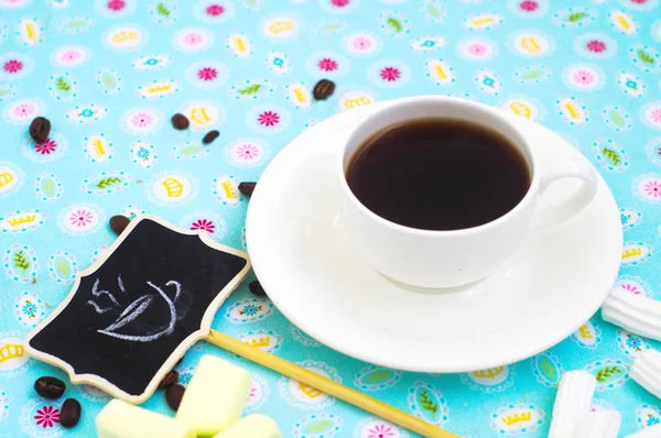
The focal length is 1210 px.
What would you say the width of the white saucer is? around 14.9 cm
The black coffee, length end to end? around 7.5 cm
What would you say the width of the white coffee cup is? around 7.5 cm
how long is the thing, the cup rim around 7.8 cm
